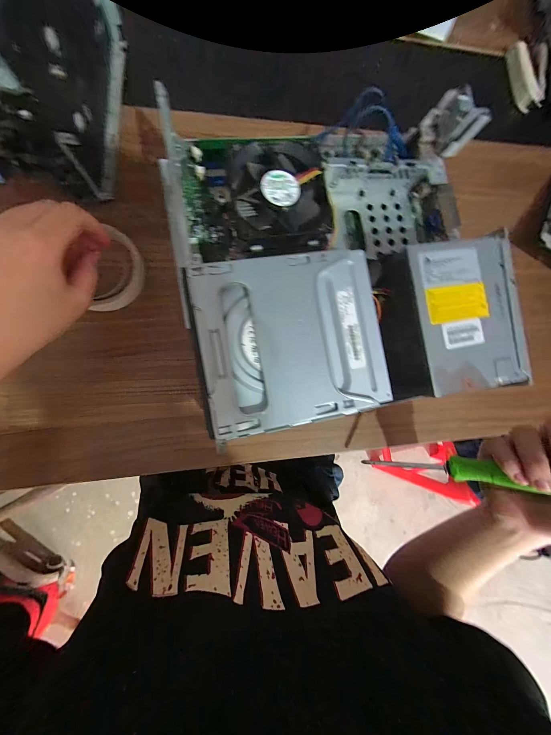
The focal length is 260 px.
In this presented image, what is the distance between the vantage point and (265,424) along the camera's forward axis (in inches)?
8.55

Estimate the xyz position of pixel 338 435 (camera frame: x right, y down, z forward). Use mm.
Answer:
(78, 84, 317)

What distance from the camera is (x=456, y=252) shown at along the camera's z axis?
25.3 cm

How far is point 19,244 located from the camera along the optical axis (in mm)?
160

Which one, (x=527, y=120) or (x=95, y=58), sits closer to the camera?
(x=95, y=58)

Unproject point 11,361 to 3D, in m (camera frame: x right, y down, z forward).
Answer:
(-0.187, -0.004, 0.181)

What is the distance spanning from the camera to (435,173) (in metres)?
0.319

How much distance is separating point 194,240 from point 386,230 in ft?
0.785

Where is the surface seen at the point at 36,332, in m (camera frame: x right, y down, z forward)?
(-0.172, -0.025, 0.184)

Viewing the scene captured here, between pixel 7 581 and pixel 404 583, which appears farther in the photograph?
pixel 7 581

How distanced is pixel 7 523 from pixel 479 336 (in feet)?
4.498

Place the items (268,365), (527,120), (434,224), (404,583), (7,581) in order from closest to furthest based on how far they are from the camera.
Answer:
(268,365)
(404,583)
(434,224)
(527,120)
(7,581)

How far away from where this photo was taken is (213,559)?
0.207m

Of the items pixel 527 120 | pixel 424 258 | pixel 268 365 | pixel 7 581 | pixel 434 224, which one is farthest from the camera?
pixel 7 581

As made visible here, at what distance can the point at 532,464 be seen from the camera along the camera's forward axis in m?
0.191

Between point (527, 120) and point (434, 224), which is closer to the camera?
point (434, 224)

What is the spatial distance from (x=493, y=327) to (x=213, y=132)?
14.97 inches

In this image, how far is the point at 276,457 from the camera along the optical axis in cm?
30.6

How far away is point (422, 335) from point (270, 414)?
6.46 inches

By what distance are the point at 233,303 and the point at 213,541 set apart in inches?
8.18

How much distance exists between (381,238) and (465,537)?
346 millimetres

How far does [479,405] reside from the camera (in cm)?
38.5

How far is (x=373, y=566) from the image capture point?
0.249 metres
